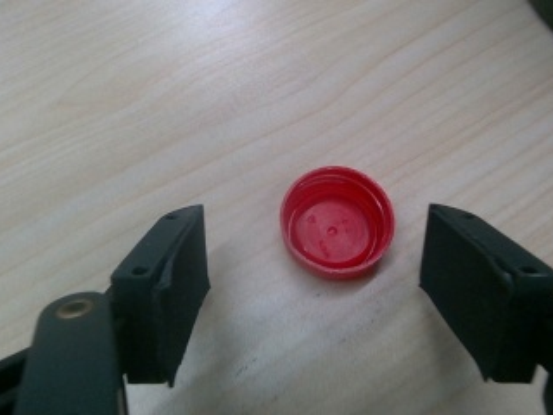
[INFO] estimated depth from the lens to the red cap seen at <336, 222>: 11.7 centimeters
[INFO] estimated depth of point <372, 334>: 10.6 centimeters
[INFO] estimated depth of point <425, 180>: 12.7 centimeters
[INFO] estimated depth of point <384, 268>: 11.4 centimeters
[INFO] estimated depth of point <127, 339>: 6.8 centimeters
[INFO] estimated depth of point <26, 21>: 16.6 centimeters
